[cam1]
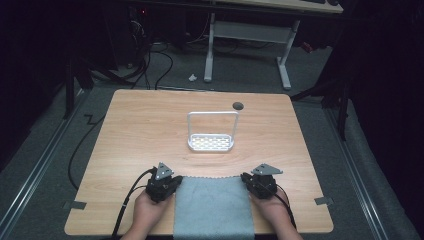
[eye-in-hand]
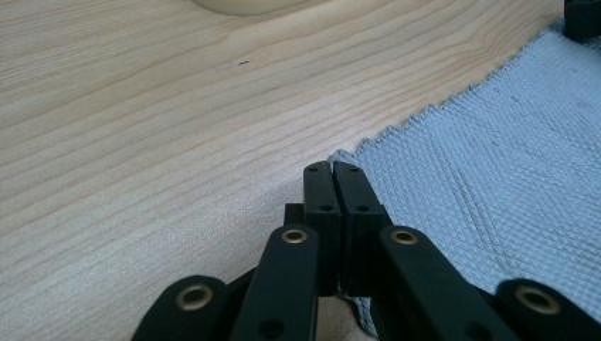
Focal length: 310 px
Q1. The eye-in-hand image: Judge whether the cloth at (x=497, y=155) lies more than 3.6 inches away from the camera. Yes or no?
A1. yes

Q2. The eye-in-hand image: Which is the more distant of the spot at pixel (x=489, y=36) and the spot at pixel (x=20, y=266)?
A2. the spot at pixel (x=489, y=36)

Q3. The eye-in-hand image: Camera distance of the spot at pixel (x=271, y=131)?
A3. 5.1 inches

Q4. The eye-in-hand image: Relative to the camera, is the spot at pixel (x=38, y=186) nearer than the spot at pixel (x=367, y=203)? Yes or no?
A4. no

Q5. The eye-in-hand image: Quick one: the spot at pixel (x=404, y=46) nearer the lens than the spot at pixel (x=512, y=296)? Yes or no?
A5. no

